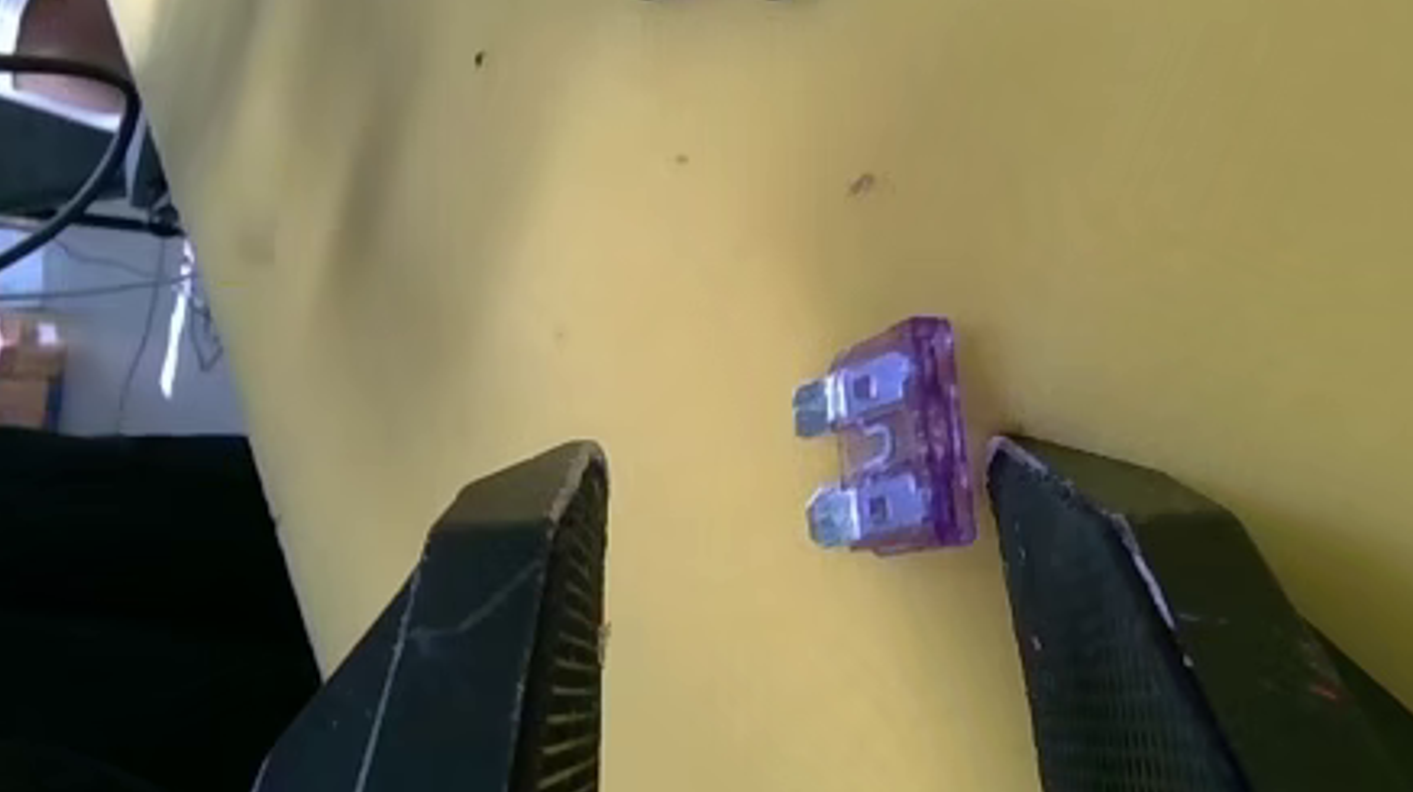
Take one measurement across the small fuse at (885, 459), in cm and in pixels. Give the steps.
Actual size ~ 1.8 cm
Edge pixels: (869, 336), (898, 551)
Size in the image = sqrt((898 - 869)**2 + (551 - 336)**2) = 217 px
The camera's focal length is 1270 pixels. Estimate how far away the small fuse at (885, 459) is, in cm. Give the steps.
Distance = focal length * actual size / size in the image = 1270 * 1.8 / 217 = 10.5 cm
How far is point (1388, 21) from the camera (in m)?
0.080
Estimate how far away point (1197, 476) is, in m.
0.090
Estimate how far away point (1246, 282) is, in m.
0.088
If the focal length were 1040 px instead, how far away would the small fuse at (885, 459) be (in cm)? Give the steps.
Distance = focal length * actual size / size in the image = 1040 * 1.8 / 217 = 8.6 cm
